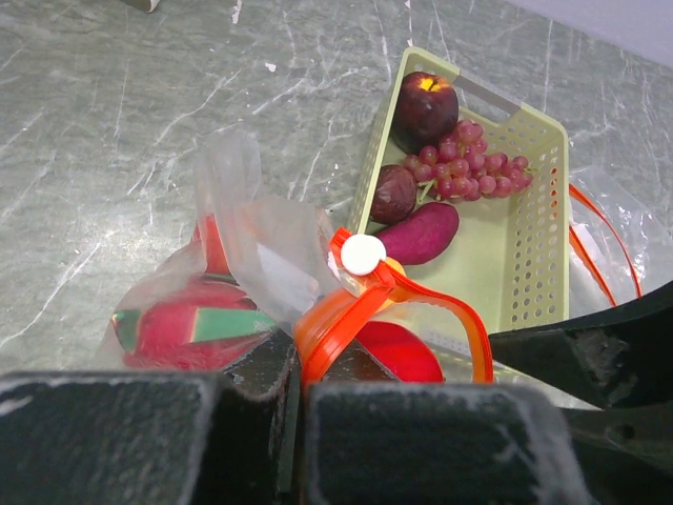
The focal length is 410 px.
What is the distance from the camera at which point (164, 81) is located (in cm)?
40.2

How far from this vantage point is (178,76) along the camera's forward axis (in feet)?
1.342

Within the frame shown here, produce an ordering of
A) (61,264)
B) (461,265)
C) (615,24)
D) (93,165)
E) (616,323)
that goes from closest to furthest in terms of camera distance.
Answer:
(616,323) < (61,264) < (93,165) < (461,265) < (615,24)

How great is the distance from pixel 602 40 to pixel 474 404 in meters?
0.915

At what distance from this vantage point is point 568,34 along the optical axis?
688 millimetres

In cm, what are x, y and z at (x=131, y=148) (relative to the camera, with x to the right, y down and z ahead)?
(-18.3, -9.6, 36.8)

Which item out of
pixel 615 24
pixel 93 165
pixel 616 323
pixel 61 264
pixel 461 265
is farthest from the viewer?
pixel 615 24

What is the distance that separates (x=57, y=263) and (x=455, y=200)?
38.2 centimetres

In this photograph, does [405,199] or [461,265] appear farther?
[461,265]

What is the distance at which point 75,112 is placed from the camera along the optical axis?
1.188 ft

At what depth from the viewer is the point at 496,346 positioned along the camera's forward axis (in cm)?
23.7

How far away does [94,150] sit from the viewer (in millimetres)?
357

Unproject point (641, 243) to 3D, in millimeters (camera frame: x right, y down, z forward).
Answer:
(429, -16, 570)

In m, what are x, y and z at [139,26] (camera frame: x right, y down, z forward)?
(-0.199, -0.231, 0.412)

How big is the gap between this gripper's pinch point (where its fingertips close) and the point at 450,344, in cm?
20.7

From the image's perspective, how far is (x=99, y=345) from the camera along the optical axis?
309mm

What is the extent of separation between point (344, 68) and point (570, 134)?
1.160 feet

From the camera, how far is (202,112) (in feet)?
1.330

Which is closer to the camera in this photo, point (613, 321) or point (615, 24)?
point (613, 321)

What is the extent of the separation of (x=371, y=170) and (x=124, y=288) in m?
0.228

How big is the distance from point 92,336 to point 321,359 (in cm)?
29.0

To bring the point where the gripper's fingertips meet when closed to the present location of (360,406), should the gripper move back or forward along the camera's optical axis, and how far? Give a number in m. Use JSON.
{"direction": "back", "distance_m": 0.116}

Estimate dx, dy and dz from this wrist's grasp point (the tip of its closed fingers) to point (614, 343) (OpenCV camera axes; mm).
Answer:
(134, 24, 48)

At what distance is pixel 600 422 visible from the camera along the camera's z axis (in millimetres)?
155

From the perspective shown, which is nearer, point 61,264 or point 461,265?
point 61,264

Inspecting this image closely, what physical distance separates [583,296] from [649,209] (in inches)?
9.38

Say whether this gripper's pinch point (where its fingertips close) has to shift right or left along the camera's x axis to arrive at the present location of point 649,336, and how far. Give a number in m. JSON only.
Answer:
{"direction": "right", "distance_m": 0.143}
